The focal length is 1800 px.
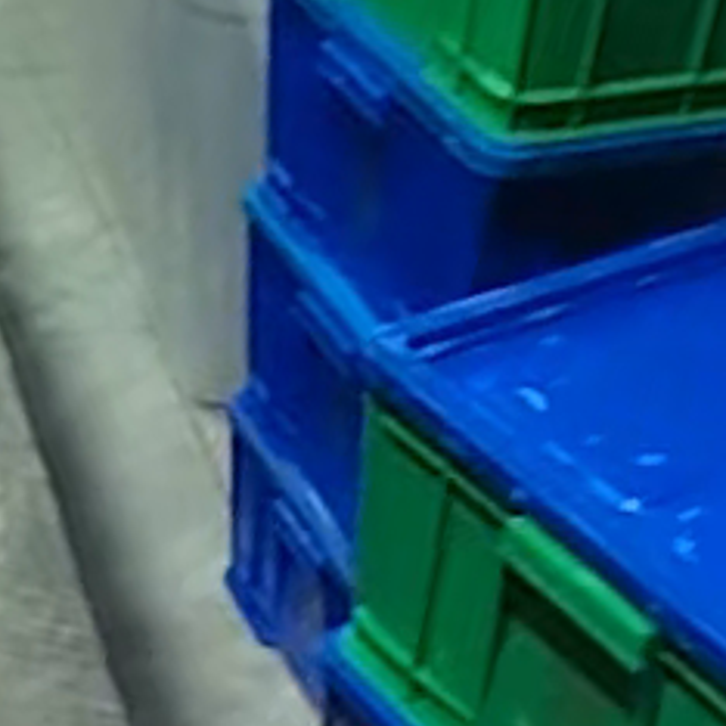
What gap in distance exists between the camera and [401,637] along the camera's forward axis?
1139 mm

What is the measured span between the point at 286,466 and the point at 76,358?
1.854ft

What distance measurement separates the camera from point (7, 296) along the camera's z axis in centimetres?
234.1

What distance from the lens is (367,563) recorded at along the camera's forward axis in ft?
3.78

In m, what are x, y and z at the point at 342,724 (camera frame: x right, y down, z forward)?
(-0.014, 0.253, 1.249)

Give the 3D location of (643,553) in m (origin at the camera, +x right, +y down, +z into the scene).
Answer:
(0.147, 0.100, 0.944)

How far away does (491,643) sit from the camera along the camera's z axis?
104.5 cm

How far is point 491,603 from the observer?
3.392 ft

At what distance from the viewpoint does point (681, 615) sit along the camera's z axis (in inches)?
35.24

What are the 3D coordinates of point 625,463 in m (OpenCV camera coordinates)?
(0.145, 0.056, 1.001)

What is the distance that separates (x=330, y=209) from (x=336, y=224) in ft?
0.14

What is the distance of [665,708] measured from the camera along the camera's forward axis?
3.073 ft

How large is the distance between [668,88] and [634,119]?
0.03 meters

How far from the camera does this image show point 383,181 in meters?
1.41

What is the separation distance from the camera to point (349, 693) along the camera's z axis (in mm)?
1208

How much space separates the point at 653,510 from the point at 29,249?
1656mm
